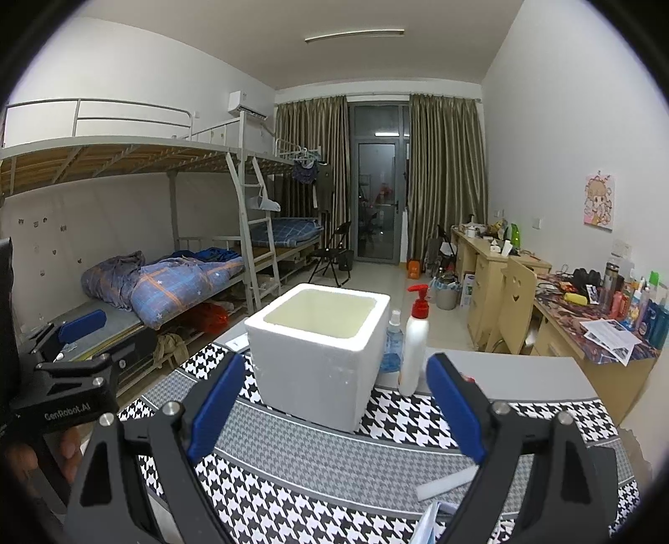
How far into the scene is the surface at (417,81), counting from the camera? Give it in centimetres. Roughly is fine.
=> I'd estimate 286 centimetres.
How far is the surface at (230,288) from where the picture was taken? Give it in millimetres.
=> It's roughly 2538 millimetres from the lens.
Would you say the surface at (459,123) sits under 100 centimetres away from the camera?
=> No.
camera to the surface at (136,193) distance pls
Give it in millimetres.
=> Around 1756 millimetres.
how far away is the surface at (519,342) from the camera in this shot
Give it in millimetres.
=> About 924 millimetres.
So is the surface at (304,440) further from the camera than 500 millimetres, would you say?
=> No.
